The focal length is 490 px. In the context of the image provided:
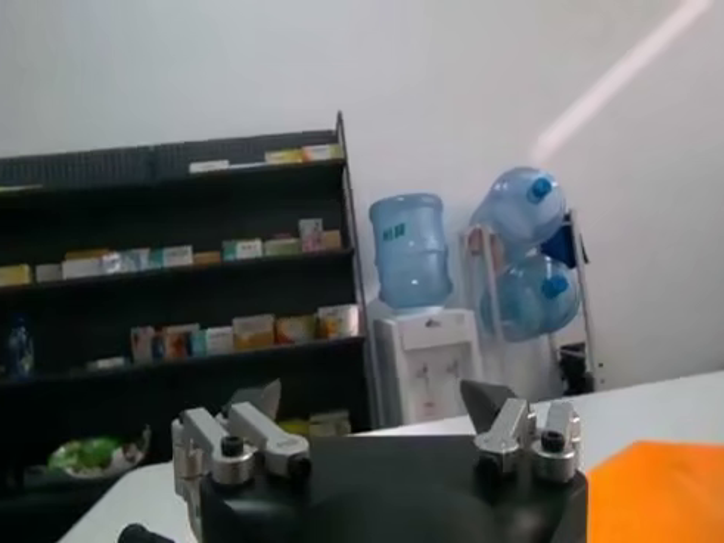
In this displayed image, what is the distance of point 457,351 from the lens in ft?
5.345

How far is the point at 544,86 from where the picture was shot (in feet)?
6.929

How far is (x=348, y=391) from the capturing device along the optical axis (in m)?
1.892

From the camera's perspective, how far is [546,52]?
2.116m

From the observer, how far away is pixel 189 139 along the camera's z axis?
189.9cm

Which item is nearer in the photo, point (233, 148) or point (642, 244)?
point (233, 148)

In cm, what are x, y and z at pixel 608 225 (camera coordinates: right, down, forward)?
(108.2, -20.4, 214.2)

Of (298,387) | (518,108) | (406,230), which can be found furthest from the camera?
(518,108)

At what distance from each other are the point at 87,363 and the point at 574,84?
2.270m

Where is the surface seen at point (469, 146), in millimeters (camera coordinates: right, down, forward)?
(453, -526, 2059)

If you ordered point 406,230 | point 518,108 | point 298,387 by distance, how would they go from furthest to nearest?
point 518,108, point 298,387, point 406,230

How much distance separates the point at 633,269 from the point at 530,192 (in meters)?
0.896

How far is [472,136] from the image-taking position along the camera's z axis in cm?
206.2

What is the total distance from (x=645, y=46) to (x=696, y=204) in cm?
74.5

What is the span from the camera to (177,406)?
5.938 ft

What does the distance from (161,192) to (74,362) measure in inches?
28.39

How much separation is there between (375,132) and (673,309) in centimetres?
154.0

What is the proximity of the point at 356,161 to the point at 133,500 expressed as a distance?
1.645m

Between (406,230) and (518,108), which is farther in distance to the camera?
(518,108)

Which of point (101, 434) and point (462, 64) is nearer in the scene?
point (101, 434)

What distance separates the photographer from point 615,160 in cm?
215.2

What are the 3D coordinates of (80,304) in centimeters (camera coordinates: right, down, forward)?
(-106.6, 12.5, 180.1)

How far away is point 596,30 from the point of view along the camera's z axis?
2.150 metres
